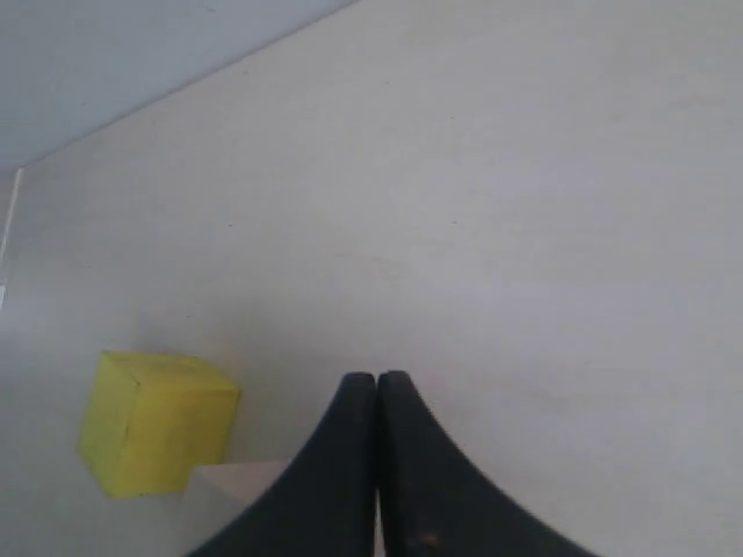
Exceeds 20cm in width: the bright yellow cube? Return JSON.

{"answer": false}

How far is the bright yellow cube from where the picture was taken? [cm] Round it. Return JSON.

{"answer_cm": 30}

